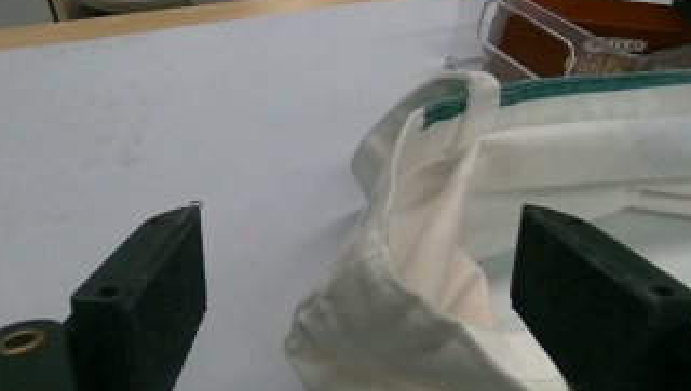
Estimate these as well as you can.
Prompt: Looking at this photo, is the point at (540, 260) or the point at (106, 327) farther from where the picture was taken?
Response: point at (540, 260)

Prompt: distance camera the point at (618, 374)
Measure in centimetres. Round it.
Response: 8

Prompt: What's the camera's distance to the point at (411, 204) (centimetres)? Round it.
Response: 18

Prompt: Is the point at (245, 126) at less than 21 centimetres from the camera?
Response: No

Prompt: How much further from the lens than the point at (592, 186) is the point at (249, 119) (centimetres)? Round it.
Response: 9

